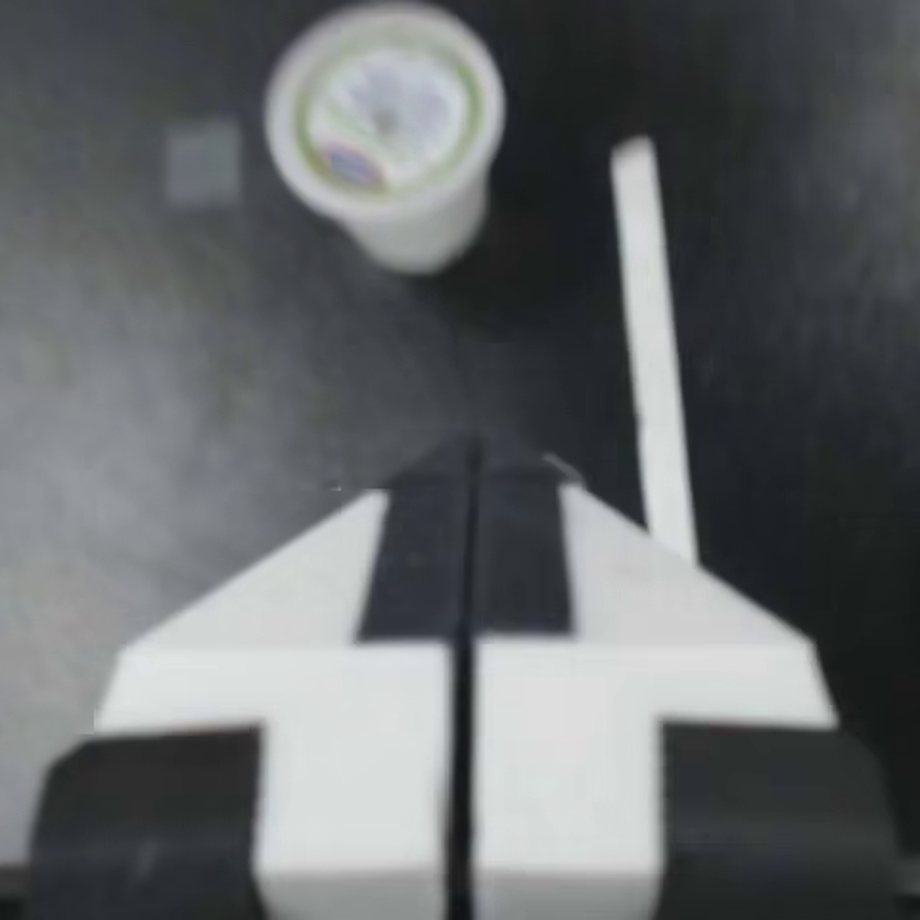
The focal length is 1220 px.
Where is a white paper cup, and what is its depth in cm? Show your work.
Location: (384, 96)
Edges: (266, 109), (494, 155)
Size in pixels = √((494 − 266)² + (155 − 109)²) = 233 px
Real size ≈ 5.2 cm
Depth = focal length × real size / size in pixels = 1220 × 5.2 / 233 = 27.2 cm
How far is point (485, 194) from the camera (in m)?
0.299
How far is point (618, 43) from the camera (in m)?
0.307
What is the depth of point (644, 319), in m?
0.284
